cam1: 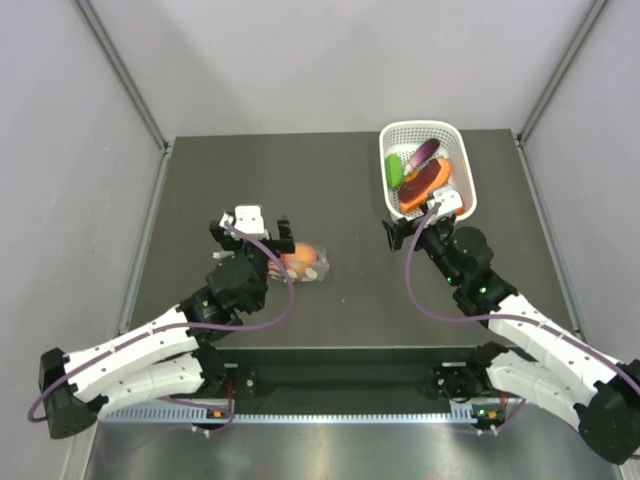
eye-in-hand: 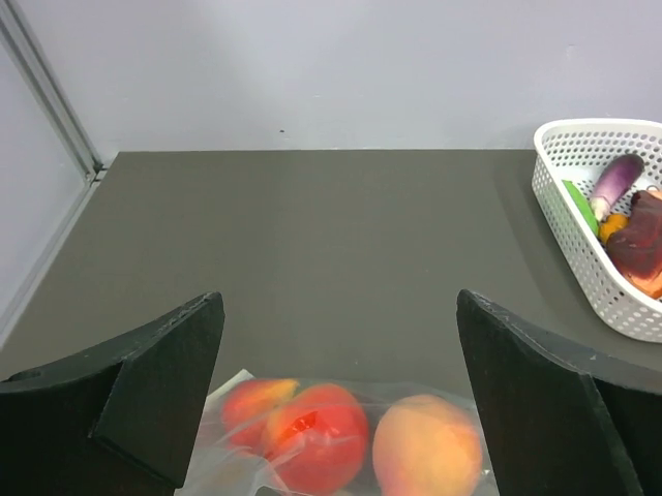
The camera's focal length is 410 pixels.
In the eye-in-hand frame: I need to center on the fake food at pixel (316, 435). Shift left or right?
left
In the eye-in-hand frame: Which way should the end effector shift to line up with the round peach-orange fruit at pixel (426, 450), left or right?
right
